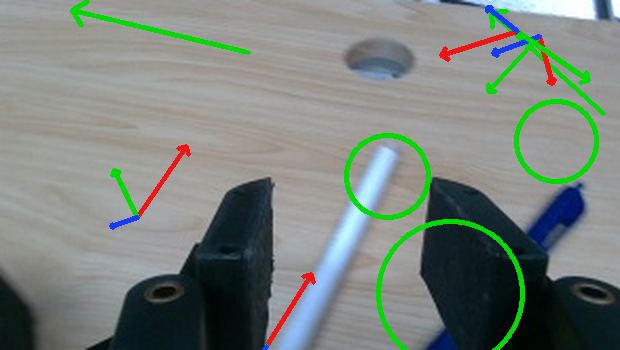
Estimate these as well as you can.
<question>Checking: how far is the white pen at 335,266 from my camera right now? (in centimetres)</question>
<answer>21.2</answer>
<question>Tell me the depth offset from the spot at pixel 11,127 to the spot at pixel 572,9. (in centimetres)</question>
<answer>107.7</answer>
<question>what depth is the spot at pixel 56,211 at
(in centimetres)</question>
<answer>25.1</answer>
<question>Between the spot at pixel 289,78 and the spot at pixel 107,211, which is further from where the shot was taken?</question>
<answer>spot at pixel 289,78</answer>
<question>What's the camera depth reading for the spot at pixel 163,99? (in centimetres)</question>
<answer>31.0</answer>
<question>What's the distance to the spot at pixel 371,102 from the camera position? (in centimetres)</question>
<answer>30.1</answer>
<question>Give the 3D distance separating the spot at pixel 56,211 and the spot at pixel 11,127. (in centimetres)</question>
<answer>8.8</answer>
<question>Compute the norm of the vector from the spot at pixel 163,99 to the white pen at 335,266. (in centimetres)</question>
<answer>17.4</answer>
